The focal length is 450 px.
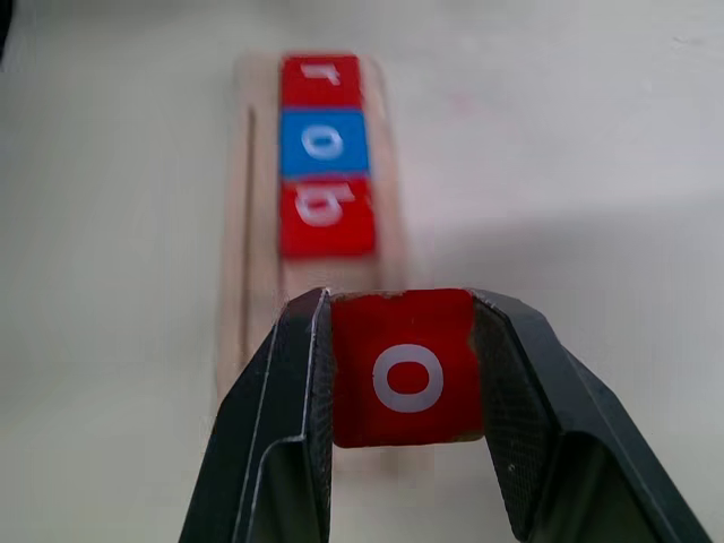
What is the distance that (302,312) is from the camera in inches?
3.38

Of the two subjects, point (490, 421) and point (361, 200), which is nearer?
point (490, 421)

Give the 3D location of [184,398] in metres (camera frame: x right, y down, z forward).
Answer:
(-0.049, 0.036, 0.125)

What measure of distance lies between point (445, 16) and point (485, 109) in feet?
0.178

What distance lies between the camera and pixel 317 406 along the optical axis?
65 millimetres

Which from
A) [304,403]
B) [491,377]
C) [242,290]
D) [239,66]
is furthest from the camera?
[239,66]

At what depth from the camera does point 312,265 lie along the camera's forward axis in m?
0.141

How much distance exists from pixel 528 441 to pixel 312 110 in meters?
0.139

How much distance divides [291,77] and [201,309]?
96 mm

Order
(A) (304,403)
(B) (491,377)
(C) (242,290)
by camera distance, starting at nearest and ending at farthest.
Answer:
(A) (304,403) → (B) (491,377) → (C) (242,290)

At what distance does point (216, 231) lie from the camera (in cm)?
14.8

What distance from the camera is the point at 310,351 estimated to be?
0.072 meters

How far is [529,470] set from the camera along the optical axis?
6.4 centimetres

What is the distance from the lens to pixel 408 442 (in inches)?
3.61

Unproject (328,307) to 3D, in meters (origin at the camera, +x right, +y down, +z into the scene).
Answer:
(-0.006, 0.007, 0.095)

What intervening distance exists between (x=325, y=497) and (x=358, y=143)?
123mm

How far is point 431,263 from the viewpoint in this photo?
5.67 inches

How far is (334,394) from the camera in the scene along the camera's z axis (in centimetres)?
9.3

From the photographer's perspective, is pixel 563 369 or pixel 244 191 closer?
pixel 563 369

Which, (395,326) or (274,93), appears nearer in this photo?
(395,326)

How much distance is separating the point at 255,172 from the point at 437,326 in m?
0.094

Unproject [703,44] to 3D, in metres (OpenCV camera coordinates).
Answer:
(0.148, -0.098, 0.189)

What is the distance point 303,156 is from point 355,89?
1.49 inches
